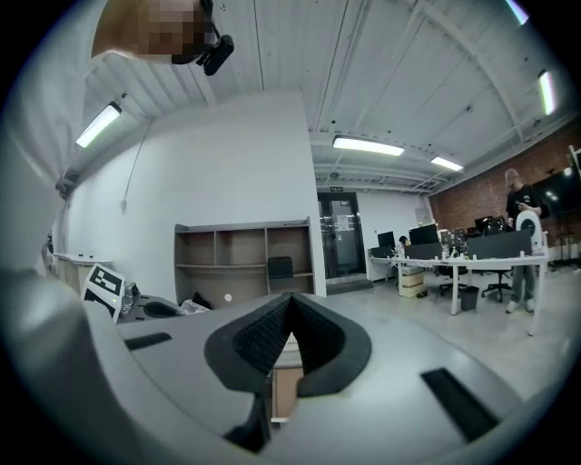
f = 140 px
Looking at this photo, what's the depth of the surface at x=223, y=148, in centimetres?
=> ~91.0 cm.
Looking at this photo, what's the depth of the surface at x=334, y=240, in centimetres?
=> ~349.3 cm.
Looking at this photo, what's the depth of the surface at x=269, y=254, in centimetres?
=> ~81.3 cm.
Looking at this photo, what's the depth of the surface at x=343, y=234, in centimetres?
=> ~353.7 cm.
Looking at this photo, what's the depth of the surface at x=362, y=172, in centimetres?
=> ~273.8 cm.
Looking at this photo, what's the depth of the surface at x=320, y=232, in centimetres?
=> ~87.7 cm.
